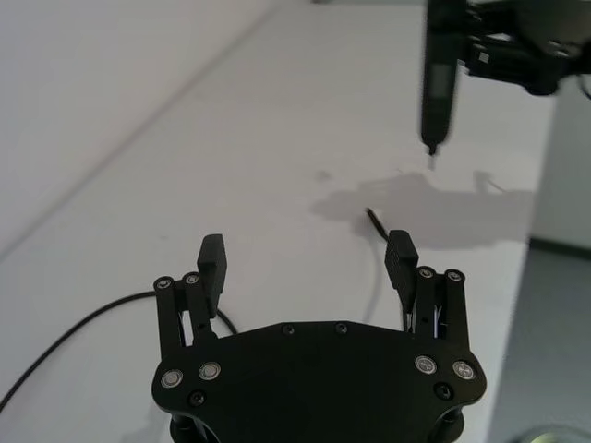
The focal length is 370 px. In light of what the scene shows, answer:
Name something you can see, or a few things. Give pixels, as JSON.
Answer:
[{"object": "cable", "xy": [75, 329]}]

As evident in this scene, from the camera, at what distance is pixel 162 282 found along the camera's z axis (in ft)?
0.51

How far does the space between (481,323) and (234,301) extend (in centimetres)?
23.7

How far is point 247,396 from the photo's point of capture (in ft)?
0.33

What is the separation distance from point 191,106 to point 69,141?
0.879 feet

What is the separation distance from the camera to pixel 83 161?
0.51 metres

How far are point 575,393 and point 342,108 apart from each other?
0.84 meters

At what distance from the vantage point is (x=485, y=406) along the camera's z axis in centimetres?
28.3

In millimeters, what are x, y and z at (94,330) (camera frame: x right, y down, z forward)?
(-201, 115, 359)

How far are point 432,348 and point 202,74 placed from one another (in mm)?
742

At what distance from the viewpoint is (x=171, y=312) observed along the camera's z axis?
0.14 meters

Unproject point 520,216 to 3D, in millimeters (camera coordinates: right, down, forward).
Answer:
(261, 1, 422)

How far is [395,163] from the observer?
525 millimetres

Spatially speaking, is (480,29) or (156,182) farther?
(156,182)

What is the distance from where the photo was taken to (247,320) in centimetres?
35.5

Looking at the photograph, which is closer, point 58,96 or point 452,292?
point 452,292

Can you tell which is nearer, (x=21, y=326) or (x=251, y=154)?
(x=21, y=326)

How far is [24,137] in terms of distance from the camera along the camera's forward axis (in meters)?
0.43
